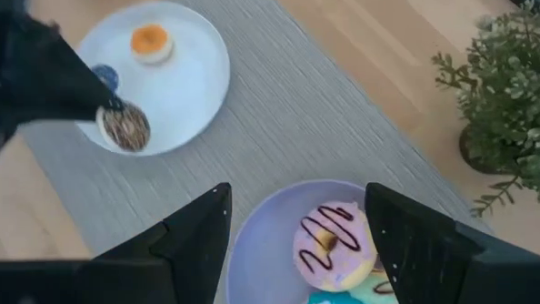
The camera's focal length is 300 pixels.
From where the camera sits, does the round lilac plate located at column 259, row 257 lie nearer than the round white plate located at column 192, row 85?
yes

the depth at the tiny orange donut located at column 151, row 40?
36.3 centimetres

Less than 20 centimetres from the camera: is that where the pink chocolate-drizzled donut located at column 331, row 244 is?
no

